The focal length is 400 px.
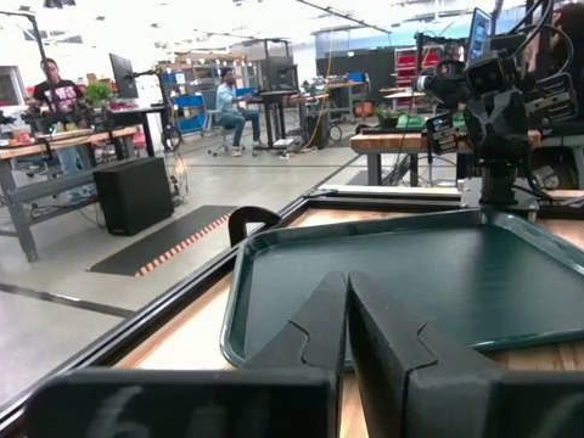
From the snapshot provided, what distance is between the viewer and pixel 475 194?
71.5 cm

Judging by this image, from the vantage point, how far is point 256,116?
599.7 cm

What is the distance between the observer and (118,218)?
139.10 inches

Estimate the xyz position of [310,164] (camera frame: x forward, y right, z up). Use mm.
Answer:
(5152, 253, 705)

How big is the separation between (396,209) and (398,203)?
0.042 ft

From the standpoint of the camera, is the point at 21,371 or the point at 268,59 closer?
the point at 21,371

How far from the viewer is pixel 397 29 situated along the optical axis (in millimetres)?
5208

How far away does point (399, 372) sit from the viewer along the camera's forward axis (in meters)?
0.063

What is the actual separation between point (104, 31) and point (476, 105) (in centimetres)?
587.8

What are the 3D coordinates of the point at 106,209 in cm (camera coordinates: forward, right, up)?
(357.8, -164.2, 8.0)

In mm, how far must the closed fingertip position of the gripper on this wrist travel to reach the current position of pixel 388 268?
448

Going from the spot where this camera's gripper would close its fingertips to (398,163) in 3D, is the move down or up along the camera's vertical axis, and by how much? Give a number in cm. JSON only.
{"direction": "up", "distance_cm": 29.1}

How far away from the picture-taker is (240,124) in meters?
5.903

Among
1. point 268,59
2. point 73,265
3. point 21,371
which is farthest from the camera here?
point 268,59

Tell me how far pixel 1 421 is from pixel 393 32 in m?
5.805

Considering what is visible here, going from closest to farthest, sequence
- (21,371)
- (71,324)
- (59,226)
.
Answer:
(21,371) → (71,324) → (59,226)

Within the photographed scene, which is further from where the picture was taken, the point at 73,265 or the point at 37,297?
the point at 73,265

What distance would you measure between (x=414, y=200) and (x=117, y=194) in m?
3.189

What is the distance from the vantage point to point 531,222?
22.87 inches

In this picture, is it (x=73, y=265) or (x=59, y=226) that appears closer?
(x=73, y=265)

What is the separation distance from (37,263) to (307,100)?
3900mm

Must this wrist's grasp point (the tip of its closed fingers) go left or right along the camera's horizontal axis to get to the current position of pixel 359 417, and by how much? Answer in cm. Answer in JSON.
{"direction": "right", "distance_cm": 3.7}

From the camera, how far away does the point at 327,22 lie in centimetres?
534.7

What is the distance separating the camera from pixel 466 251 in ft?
1.840

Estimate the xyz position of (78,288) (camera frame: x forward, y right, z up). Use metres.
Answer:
(2.618, -1.384, -0.455)

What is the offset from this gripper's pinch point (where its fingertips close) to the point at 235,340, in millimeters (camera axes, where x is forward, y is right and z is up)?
(286, -72, -101)

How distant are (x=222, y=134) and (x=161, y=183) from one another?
293.8 centimetres
